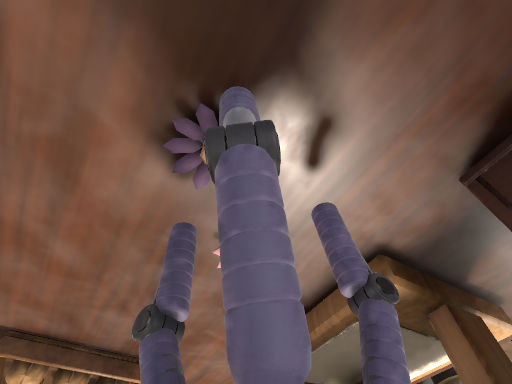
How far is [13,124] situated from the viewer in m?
0.151

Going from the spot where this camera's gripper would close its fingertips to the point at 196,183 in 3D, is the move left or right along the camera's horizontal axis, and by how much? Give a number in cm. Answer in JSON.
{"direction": "left", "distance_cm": 3.1}

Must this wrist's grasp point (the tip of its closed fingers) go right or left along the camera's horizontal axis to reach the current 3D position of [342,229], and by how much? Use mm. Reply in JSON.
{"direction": "right", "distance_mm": 42}

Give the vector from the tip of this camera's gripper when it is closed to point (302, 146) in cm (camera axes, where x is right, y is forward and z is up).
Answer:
(2.8, 2.8, 2.9)

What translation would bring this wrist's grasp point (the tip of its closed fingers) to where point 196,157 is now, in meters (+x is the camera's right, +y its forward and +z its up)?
(-0.029, 0.020, 0.022)

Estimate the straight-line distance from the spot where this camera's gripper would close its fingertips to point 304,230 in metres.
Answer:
0.079

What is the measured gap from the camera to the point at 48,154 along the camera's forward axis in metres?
0.161

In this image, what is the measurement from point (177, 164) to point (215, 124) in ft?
0.100

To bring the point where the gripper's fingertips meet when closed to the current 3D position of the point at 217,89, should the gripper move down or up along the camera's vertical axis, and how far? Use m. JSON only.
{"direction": "up", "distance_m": 0.054}

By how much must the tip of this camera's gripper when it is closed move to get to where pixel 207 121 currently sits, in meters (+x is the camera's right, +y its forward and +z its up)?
(-0.021, 0.006, 0.037)

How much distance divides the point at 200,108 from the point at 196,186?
0.147ft

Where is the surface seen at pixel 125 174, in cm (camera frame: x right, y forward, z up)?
(-7.7, 17.0, 1.0)

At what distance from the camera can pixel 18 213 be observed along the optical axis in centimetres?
18.6

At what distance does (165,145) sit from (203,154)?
2.0cm

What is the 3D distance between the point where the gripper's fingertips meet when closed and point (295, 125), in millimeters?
50

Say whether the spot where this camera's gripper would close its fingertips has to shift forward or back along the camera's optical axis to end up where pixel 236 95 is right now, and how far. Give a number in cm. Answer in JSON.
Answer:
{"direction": "back", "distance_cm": 3.3}

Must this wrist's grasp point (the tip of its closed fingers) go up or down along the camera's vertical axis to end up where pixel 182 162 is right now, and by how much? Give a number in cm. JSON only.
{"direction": "up", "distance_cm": 1.9}

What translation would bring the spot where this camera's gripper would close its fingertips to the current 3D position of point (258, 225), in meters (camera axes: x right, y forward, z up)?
(0.003, -0.082, -0.002)

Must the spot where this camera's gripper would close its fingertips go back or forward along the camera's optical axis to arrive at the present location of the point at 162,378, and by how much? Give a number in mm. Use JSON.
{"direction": "back", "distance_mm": 41}

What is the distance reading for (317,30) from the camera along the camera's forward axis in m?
0.127
